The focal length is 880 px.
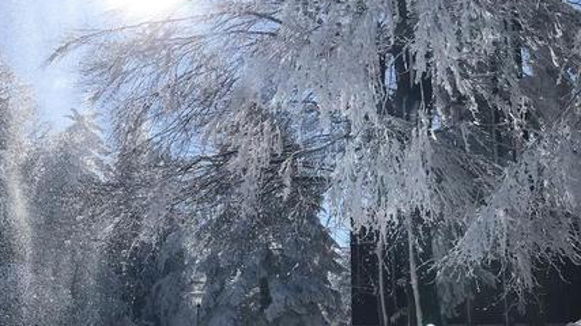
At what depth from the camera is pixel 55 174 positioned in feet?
111

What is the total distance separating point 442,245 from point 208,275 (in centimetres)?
2110

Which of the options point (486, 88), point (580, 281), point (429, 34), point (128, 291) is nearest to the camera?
point (429, 34)

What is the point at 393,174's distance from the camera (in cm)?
1095

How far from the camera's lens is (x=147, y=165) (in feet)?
50.5

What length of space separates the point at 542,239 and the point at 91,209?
822 cm

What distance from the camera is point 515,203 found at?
10276mm

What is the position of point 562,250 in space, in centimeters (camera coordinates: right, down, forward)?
(385, 124, 1243)

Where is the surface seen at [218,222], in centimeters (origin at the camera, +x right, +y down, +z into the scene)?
(-139, 114, 1697)

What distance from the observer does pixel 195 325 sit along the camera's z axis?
3861 cm

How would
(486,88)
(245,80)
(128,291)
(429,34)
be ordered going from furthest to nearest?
1. (128,291)
2. (486,88)
3. (245,80)
4. (429,34)

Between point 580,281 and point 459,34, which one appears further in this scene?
point 580,281

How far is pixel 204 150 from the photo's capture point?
50.2 ft

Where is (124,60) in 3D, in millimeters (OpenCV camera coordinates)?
(-2602, -1610, 13732)

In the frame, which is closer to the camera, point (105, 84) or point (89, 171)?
point (105, 84)

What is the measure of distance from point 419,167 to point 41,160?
85.2 ft

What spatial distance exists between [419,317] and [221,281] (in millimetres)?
22130

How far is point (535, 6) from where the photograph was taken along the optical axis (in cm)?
1234

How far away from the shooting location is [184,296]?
135 feet

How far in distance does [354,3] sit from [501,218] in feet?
10.1

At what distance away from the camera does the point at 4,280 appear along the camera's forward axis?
27585 millimetres

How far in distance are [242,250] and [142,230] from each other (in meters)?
6.79

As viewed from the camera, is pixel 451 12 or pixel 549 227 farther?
pixel 549 227
